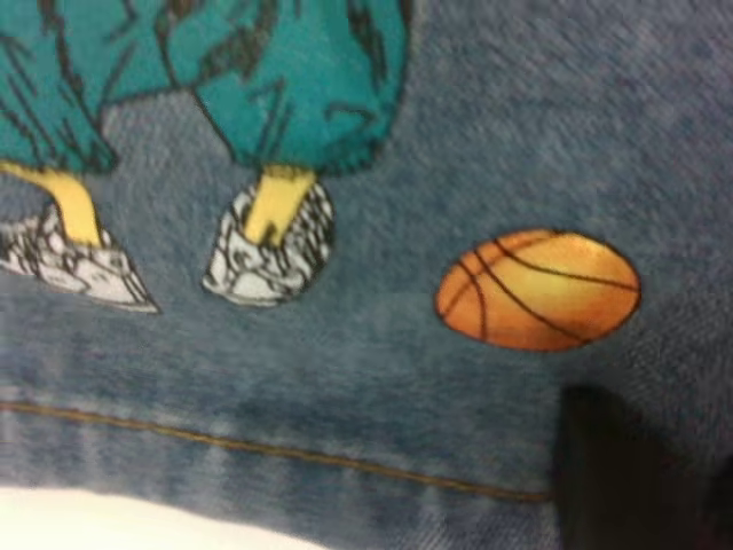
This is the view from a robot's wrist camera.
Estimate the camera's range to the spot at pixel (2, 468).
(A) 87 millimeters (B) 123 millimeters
(B) 123 millimeters
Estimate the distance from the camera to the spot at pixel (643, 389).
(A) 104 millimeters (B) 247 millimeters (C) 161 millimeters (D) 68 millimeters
(A) 104 millimeters
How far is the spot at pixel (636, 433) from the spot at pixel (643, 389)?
8 millimeters
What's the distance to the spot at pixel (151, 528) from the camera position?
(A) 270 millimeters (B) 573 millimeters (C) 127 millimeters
(C) 127 millimeters
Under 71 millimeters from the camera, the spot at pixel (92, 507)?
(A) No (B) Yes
(A) No
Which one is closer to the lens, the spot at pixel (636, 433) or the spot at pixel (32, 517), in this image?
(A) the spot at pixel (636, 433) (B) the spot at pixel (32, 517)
(A) the spot at pixel (636, 433)
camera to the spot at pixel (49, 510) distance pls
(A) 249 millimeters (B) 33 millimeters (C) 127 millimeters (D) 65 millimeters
(C) 127 millimeters
